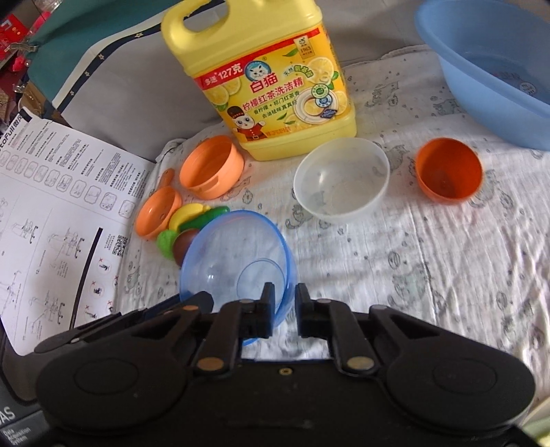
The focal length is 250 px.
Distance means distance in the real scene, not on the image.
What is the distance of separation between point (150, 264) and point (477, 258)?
0.40 metres

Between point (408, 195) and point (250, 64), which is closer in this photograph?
point (250, 64)

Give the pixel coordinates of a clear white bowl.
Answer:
(340, 179)

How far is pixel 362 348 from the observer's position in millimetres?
62

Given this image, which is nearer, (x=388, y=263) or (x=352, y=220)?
(x=388, y=263)

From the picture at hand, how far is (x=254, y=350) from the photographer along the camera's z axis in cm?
21.6

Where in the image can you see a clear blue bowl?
(237, 261)

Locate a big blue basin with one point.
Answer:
(492, 72)

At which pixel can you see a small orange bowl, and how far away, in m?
(449,169), 0.206 m

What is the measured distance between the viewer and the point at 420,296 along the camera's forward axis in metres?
0.18

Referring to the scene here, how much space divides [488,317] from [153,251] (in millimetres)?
412

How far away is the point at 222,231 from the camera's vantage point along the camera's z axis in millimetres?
185

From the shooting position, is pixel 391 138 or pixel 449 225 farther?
pixel 391 138

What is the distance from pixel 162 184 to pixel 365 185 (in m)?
0.33

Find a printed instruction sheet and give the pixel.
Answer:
[52, 213]

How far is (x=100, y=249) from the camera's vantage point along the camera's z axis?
40.0cm

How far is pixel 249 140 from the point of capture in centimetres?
29.4

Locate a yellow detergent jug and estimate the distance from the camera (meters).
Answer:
(261, 76), 0.212 meters

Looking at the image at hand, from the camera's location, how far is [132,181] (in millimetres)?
505

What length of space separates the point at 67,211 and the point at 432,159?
2.012 ft

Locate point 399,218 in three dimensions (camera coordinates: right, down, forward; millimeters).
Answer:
(106, -8, 220)

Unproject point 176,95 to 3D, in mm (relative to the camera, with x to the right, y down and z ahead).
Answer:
(-200, -241, 395)

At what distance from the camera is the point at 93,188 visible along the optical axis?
43.5 centimetres
